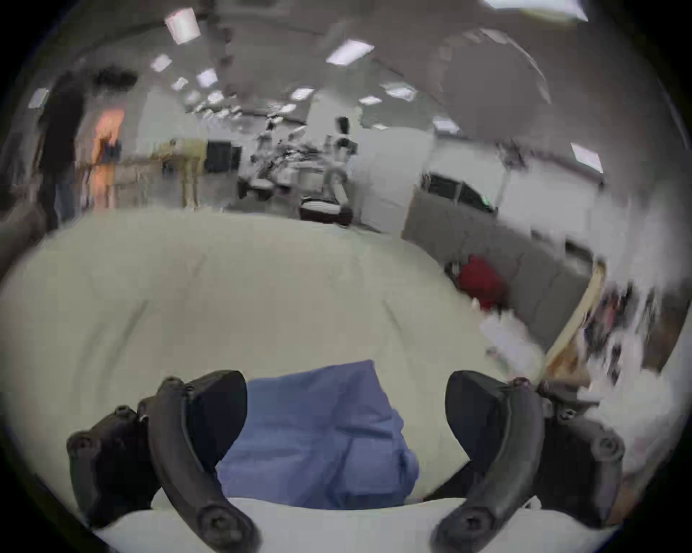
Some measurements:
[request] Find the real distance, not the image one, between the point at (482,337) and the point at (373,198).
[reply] Roughly 121.2 inches.
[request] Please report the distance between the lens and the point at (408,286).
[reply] Roughly 28.3 inches.
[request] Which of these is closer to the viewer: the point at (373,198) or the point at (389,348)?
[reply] Should be the point at (389,348).
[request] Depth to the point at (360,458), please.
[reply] 7.4 inches, roughly.
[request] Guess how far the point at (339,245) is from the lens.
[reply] About 36.4 inches from the camera.
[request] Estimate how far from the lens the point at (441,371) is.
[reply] Around 15.0 inches.
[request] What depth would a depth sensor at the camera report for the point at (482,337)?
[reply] The camera is 21.6 inches from the point at (482,337).
